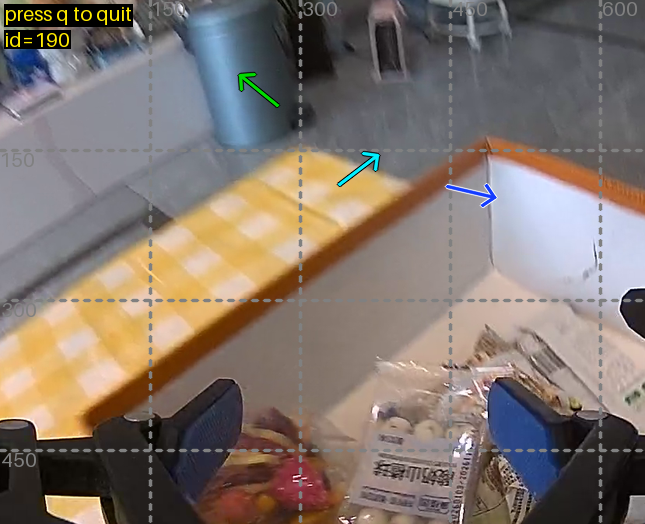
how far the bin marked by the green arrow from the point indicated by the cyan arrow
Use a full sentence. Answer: The actual distance between the bin marked by the green arrow and the point indicated by the cyan arrow is close to 0.41 metres.
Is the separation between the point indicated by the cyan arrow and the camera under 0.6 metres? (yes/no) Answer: No
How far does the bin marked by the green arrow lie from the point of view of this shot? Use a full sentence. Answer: The bin marked by the green arrow lies at roughly 1.43 metres from the camera.
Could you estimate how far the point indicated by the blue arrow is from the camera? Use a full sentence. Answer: From the viewpoint of this photo, the point indicated by the blue arrow is 0.38 metres away.
